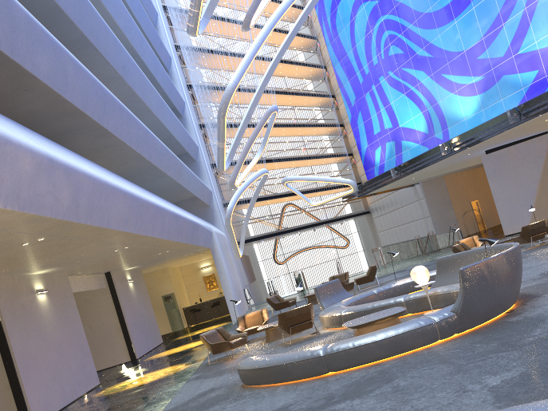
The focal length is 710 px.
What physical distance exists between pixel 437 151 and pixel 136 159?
1338 centimetres

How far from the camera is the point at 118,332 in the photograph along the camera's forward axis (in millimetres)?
26172

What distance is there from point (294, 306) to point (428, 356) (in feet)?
63.8

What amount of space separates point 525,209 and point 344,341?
78.7 ft

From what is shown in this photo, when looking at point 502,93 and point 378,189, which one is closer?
point 502,93

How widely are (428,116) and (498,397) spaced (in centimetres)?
2817

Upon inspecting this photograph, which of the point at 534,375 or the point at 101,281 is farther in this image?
the point at 101,281

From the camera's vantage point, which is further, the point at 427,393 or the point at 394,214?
the point at 394,214

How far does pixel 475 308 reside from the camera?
10.6 metres

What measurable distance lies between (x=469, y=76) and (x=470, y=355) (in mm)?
22980

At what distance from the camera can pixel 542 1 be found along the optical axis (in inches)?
987

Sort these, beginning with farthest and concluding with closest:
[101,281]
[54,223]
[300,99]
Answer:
[300,99], [101,281], [54,223]

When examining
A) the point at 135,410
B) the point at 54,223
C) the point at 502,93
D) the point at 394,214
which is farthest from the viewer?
the point at 394,214

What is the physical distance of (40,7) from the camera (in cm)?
1696

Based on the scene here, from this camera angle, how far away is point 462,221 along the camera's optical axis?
46240mm

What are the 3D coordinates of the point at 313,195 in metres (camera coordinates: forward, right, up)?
(56.38, 3.12, 0.74)

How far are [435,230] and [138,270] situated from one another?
22120mm

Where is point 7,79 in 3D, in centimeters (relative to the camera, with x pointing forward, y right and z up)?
(1379, -508, 239)

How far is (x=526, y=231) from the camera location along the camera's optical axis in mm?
21827

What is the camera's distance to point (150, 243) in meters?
19.9

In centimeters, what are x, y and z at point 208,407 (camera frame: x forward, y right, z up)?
(1102, -104, -319)

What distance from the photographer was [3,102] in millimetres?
14983

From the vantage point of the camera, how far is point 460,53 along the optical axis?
3018cm
